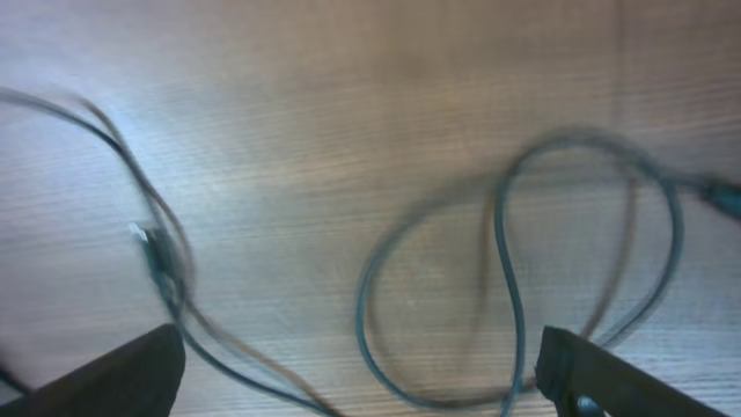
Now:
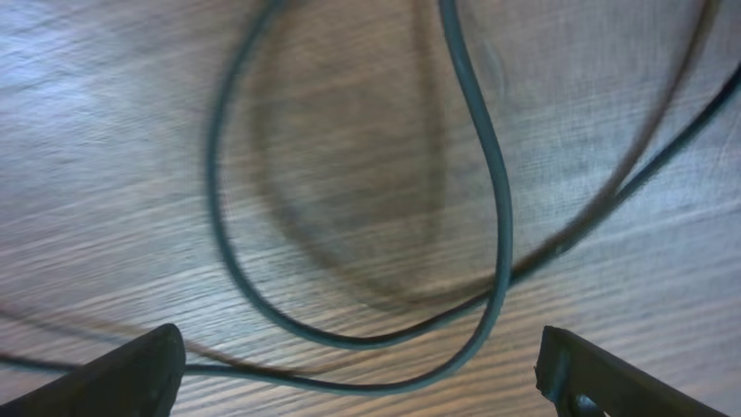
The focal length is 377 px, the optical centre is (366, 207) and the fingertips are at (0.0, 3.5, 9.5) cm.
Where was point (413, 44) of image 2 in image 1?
[478, 241]
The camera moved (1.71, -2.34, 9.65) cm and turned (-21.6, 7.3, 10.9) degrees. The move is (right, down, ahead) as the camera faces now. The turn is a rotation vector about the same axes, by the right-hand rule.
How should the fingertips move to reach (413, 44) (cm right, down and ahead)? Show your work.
In image 1: (478, 241)
Lens distortion: small
Without the rotation = (478, 241) rotated by (21.6, -7.3, -10.9) degrees = (422, 79)
Shift in y = 79 - 44 = 35 px
Pixels from centre = 79 - 207 = -128 px
Depth = (focal length · move down - pixels from centre · move ahead) / shift = (377 · (-2.34) - (-128) · 9.65) / 35 = (-882.18 - (-1235.2)) / 35 = 353.02 / 35 = 10.1 cm
Right of the camera = (x - centre x) · depth / focal length = (413 - 366) · 10.1 / 377 = 1.3 cm
Down from the camera = (y - centre y) · depth / focal length = (44 - 207) · 10.1 / 377 = -4.4 cm
From the fingertips = (right, down, depth) - fingertips = (1.3, -4.4, 10.1) - (0.0, 3.5, 9.5) = (1.3, -7.9, 0.6) cm
Between the fingers? no
